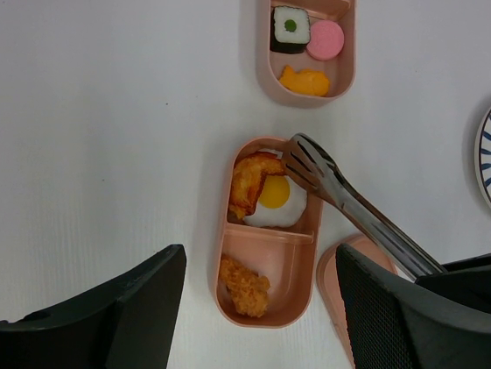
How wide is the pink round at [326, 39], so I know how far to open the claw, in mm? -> approximately 36 mm
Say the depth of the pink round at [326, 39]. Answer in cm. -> approximately 37.9 cm
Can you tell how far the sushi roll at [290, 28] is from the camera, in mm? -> approximately 362 mm
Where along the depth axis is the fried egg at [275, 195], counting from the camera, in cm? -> approximately 37.1 cm
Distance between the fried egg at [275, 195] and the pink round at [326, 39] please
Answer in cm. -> approximately 18.4 cm
